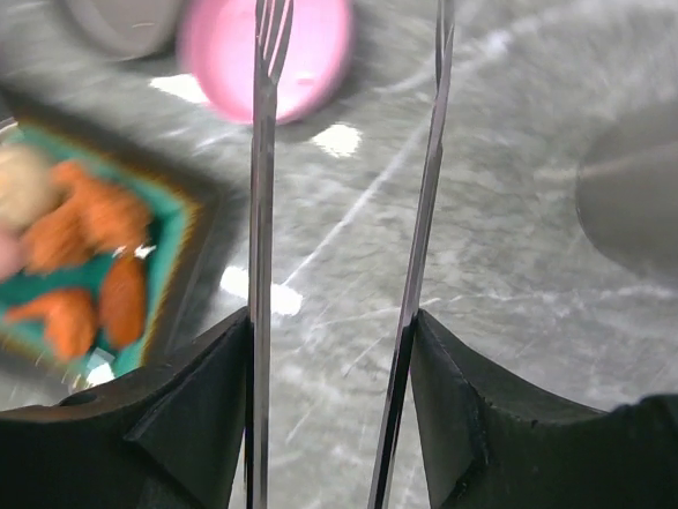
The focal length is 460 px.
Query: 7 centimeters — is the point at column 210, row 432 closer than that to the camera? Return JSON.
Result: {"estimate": false}
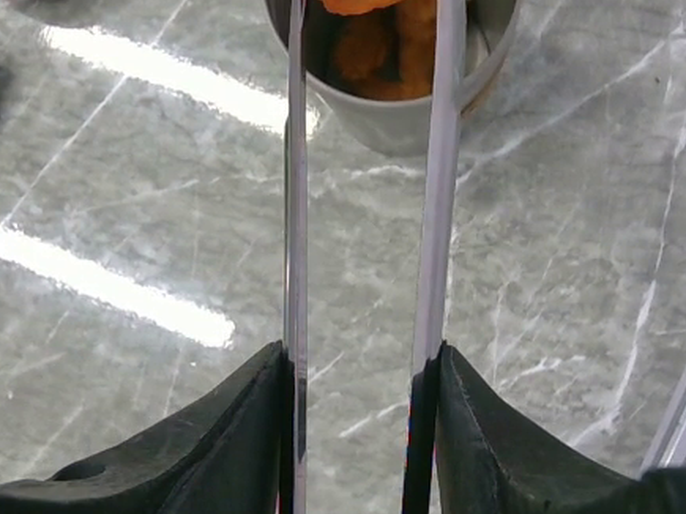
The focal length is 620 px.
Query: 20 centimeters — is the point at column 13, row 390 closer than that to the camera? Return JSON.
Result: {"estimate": false}
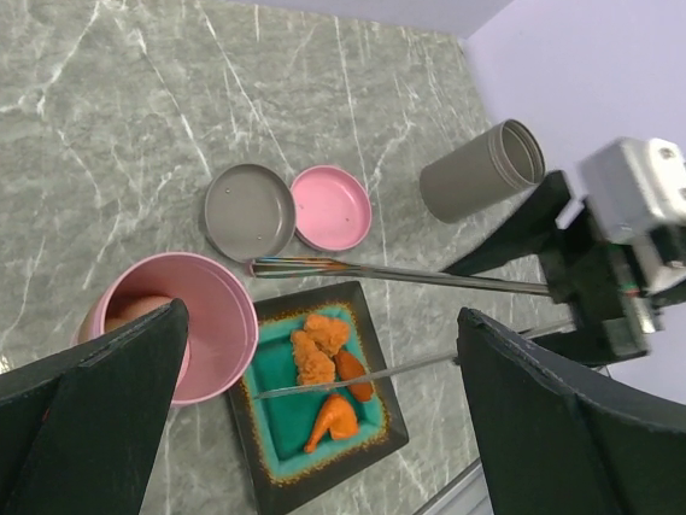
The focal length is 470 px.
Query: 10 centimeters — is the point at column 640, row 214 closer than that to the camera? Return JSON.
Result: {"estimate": false}
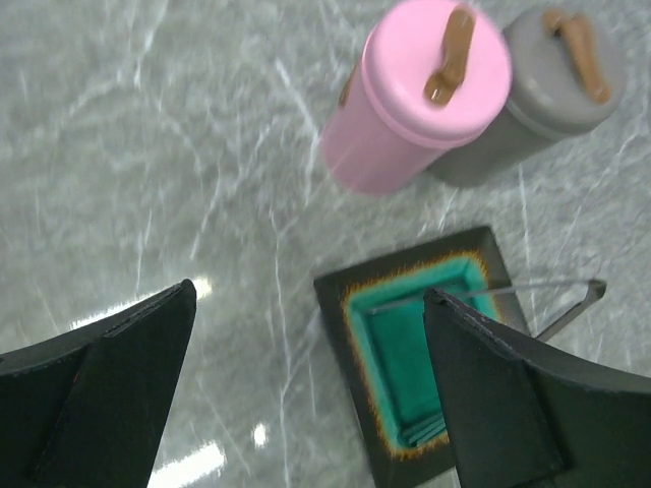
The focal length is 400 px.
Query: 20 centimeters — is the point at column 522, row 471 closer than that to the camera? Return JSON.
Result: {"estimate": true}
